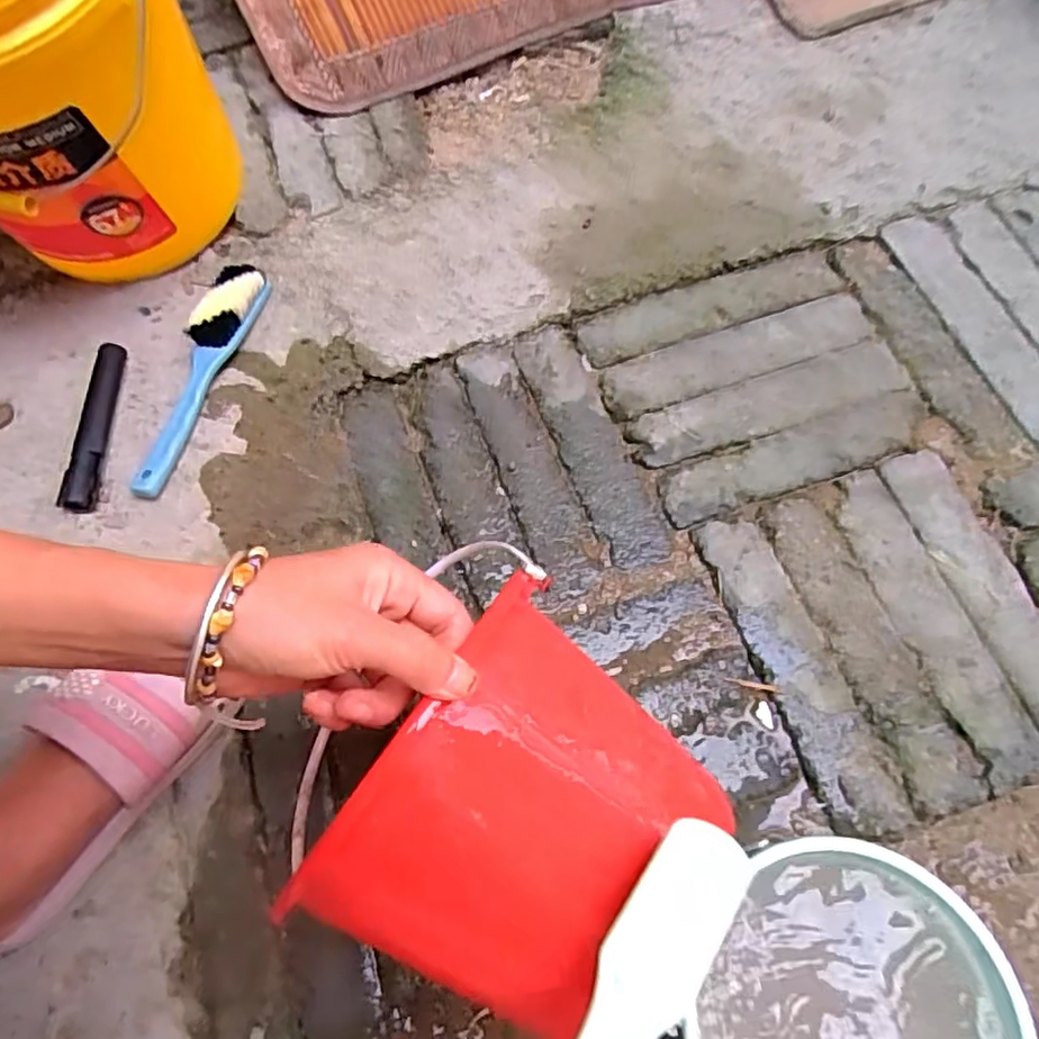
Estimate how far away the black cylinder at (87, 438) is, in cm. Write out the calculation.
Opposite edges: (119, 345), (74, 513)
Actual size across the line of sight ≈ 14.5 cm
Size in the image = √((119 - 74)² + (513 - 345)²) = 174 px
Focal length ≈ 680 px
Distance from the camera = focal length · actual size / size in the image = 680 · 14.5 / 174 = 56.7 cm
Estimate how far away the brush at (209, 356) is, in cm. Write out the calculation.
Opposite edges: (254, 267), (131, 492)
Actual size across the line of sight ≈ 21.6 cm
Size in the image = √((254 - 131)² + (492 - 267)²) = 256 px
Distance from the camera = focal length · actual size / size in the image = 680 · 21.6 / 256 = 57.4 cm
